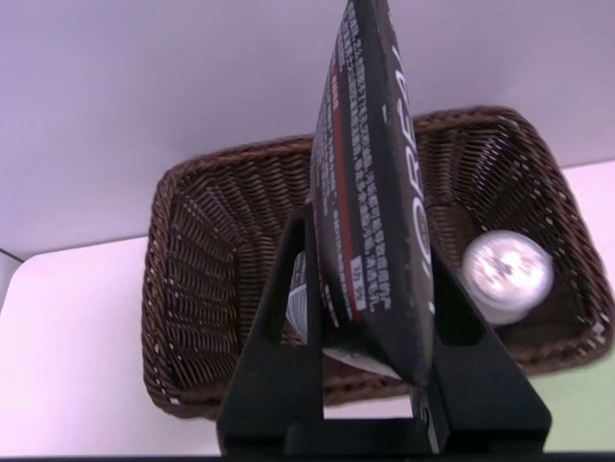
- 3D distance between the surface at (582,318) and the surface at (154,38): 314 millimeters.
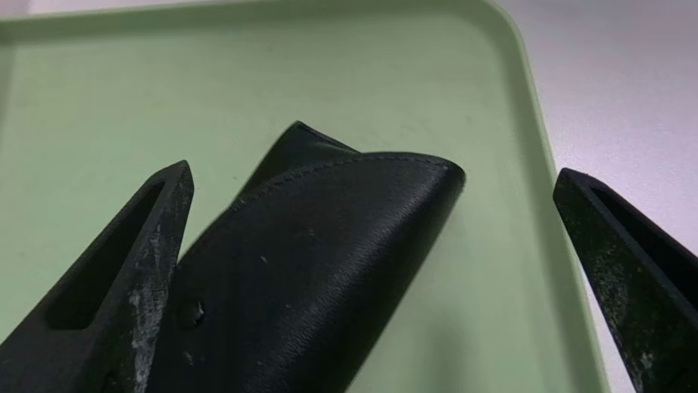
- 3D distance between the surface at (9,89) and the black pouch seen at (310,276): 172 millimeters.
